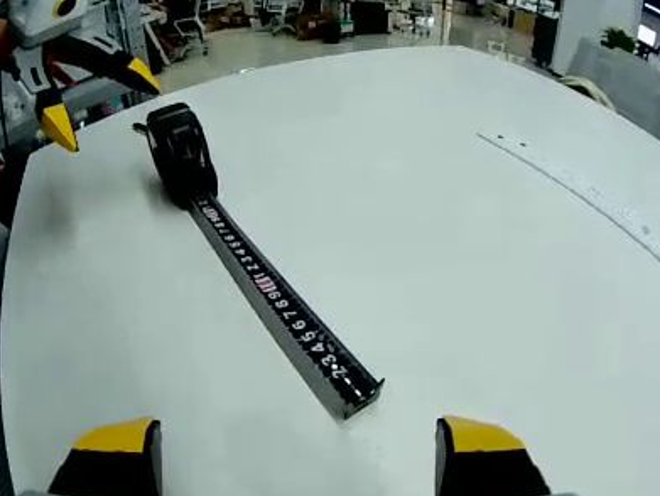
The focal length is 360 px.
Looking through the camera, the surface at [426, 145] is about 405 mm away.
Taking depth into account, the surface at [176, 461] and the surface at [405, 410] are 129 mm apart.
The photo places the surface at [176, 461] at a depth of 153 mm.
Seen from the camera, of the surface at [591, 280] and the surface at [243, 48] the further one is the surface at [243, 48].
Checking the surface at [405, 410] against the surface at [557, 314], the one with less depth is the surface at [405, 410].
